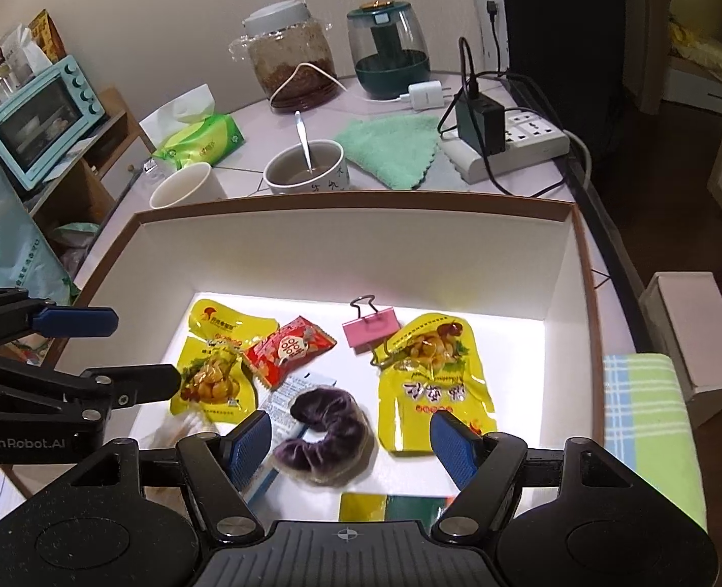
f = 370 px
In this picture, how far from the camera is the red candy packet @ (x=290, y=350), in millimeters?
~280 millimeters.

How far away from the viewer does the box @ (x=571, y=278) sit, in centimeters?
~18.7 centimeters.

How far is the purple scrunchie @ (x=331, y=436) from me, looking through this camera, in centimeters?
~21.8 centimeters.

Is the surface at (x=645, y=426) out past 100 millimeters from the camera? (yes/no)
Yes.

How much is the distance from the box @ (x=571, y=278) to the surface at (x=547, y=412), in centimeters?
~8.8 centimeters.

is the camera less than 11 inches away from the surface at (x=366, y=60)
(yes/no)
No.

